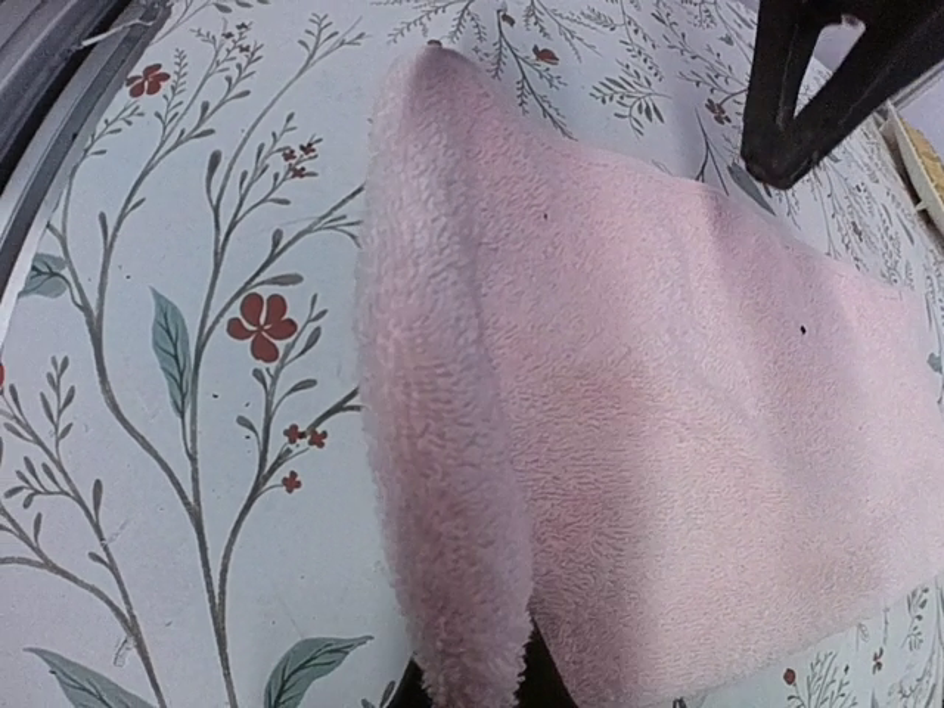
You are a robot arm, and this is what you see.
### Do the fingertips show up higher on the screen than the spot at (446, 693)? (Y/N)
Y

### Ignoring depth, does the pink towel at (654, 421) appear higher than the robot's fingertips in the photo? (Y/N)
Y

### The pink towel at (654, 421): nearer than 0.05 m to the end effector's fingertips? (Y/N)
N

